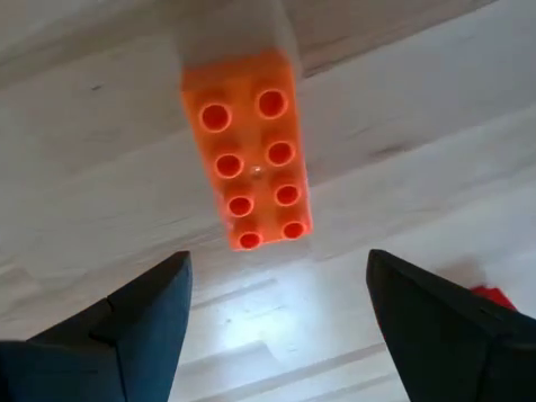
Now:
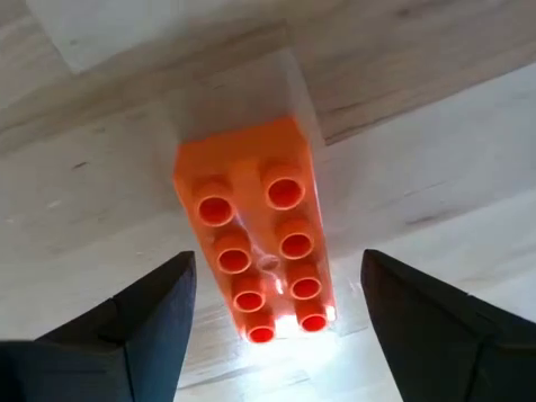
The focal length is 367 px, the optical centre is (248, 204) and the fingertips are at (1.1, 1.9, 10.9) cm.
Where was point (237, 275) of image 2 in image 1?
[230, 180]
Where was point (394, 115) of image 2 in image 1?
[361, 53]
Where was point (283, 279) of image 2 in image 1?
[268, 188]
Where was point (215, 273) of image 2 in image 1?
[212, 179]
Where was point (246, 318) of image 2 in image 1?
[236, 224]
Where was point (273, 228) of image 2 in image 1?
[261, 138]
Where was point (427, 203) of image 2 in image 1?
[387, 135]
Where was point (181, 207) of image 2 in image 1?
[186, 120]
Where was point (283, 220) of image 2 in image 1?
[269, 131]
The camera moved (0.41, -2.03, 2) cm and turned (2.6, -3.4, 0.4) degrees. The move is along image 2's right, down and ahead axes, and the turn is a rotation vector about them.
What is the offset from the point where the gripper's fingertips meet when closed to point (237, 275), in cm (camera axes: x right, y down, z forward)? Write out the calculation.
In image 1: (230, 180)
Lens distortion: small
With the camera's turn undone = (230, 180) rotated by (-2.6, 3.4, -0.4) degrees = (252, 197)
Disparity in y = 197 - 275 = -78 px
Pixels from centre = 197 - 204 = -7 px
Depth = (focal length · move down - pixels from centre · move ahead) / disparity = (367 · (-2.03) - (-7) · 2) / (-78) = (-745.01 - (-14)) / (-78) = -731.01 / (-78) = 9.4 cm
Right of the camera = (x - centre x) · depth / focal length = (237 - 248) · 9.4 / 367 = -0.3 cm
Down from the camera = (y - centre y) · depth / focal length = (275 - 204) · 9.4 / 367 = 1.8 cm
Offset = (right, down, depth) - fingertips = (-0.3, 1.8, 9.4) - (1.1, 1.9, 10.9) = (-1.4, -0.1, -1.5) cm
Between the fingers? yes
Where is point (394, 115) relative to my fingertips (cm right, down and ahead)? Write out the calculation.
In image 1: (361, 53)
Lens distortion: small
With the camera's turn undone = (361, 53) rotated by (-2.6, 3.4, -0.4) degrees = (382, 68)
Disparity in y = 68 - 115 = -47 px
Pixels from centre = 68 - 204 = -136 px
Depth = (focal length · move down - pixels from centre · move ahead) / disparity = (367 · (-2.03) - (-136) · 2) / (-47) = (-745.01 - (-272)) / (-47) = -473.01 / (-47) = 10.1 cm
Right of the camera = (x - centre x) · depth / focal length = (394 - 248) · 10.1 / 367 = 4.0 cm
Down from the camera = (y - centre y) · depth / focal length = (115 - 204) · 10.1 / 367 = -2.4 cm
Offset = (right, down, depth) - fingertips = (4.0, -2.4, 10.1) - (1.1, 1.9, 10.9) = (2.9, -4.3, -0.8) cm
Between the fingers? no
